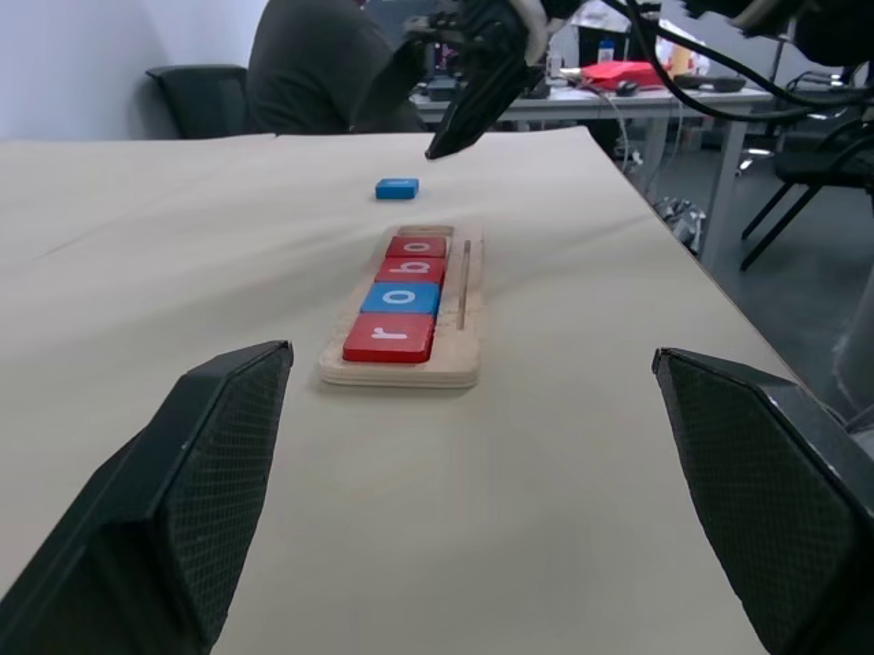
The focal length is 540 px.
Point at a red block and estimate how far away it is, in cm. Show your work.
Location: (380, 337)
Opposite edges: (347, 338), (432, 338)
Size in pixels = 432 - 347 = 85 px
Actual size: about 3.3 cm
Distance = focal length * actual size / size in pixels = 540 * 3.3 / 85 = 21.0 cm
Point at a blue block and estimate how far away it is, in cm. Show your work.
Location: (389, 296)
Opposite edges: (366, 296), (439, 299)
Size in pixels = sqrt((439 - 366)^2 + (299 - 296)^2) = 73 px
Actual size: about 3.2 cm
Distance = focal length * actual size / size in pixels = 540 * 3.2 / 73 = 23.7 cm
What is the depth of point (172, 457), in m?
0.061
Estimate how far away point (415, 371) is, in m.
0.195
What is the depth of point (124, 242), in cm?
34.8
